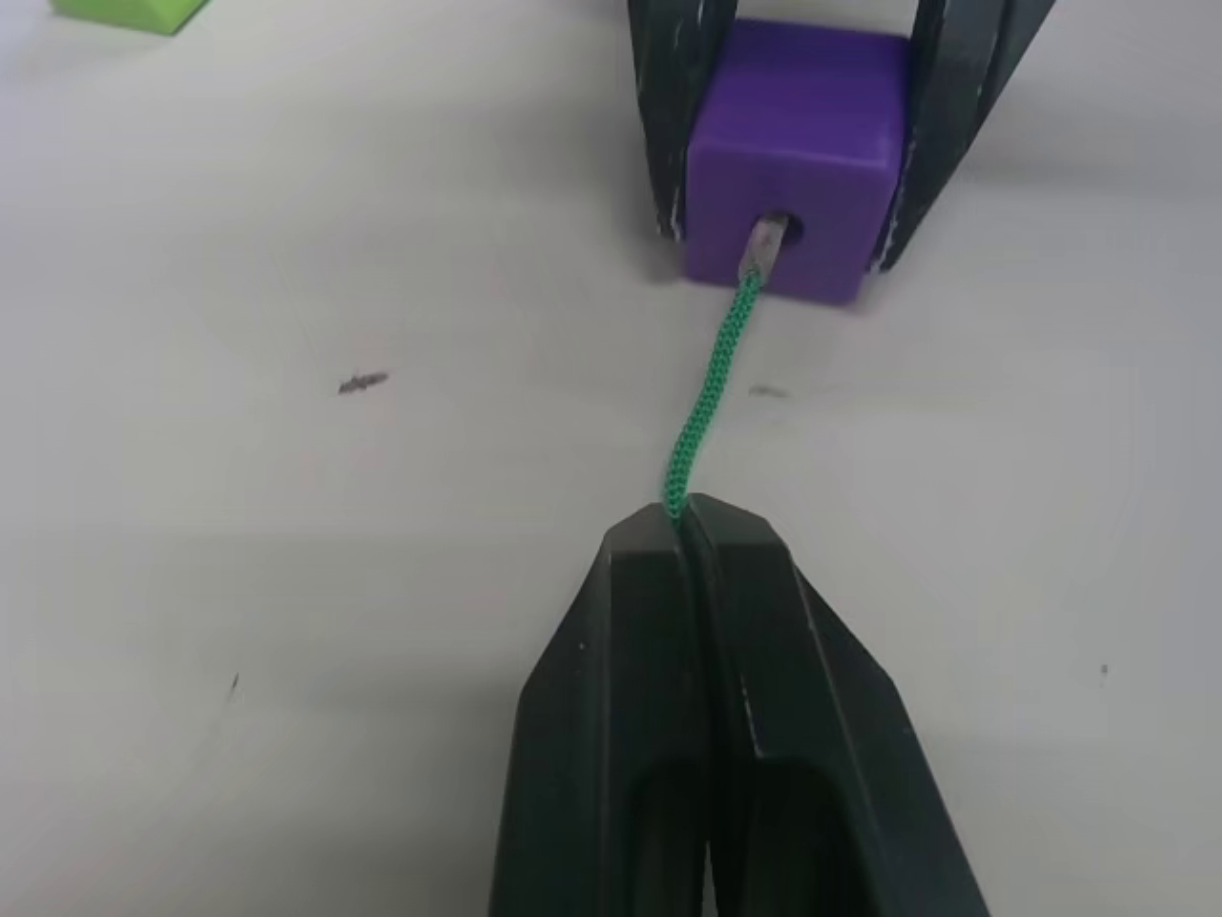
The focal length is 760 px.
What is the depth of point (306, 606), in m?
0.101
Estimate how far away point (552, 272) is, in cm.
13.0
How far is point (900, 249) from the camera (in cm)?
10.9
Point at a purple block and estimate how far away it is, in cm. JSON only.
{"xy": [799, 128], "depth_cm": 10.1}
